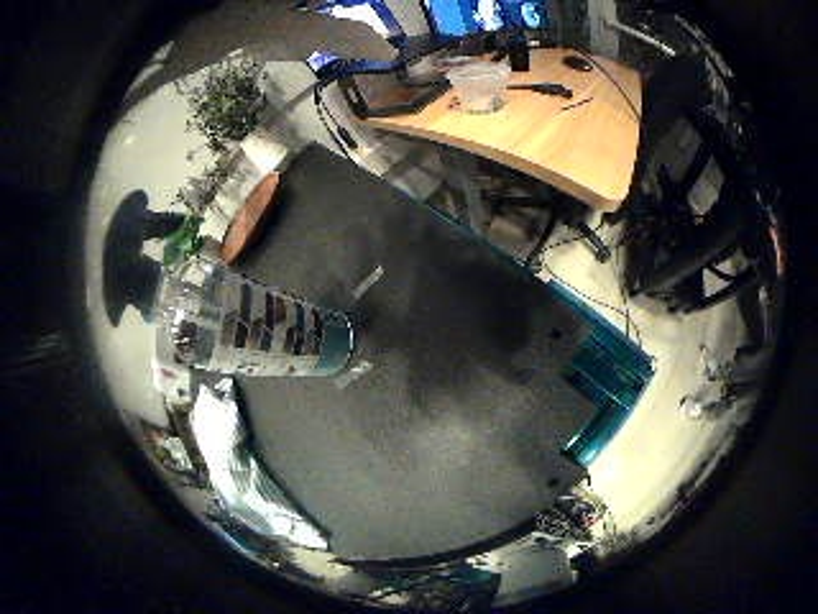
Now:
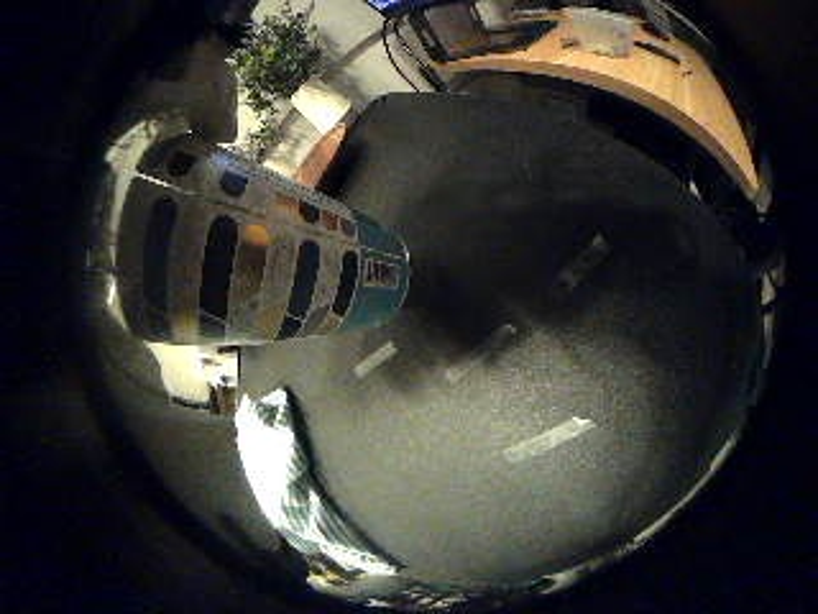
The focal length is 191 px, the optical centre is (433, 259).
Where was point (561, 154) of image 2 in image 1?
[382, 215]
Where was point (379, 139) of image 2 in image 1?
[304, 187]
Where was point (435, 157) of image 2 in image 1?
[326, 213]
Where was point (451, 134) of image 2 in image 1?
[337, 197]
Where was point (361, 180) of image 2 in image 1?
[286, 223]
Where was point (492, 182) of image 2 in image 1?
[346, 234]
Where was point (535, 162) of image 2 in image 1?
[368, 221]
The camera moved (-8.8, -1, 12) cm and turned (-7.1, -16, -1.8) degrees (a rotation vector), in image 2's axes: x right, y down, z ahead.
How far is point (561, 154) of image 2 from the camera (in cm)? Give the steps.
Same point in image 1: (382, 215)
Lens distortion: too large to triangulate
Depth ≈ 11.1 cm
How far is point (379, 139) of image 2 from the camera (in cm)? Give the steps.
Same point in image 1: (304, 187)
Lens distortion: too large to triangulate
Depth ≈ 27.0 cm
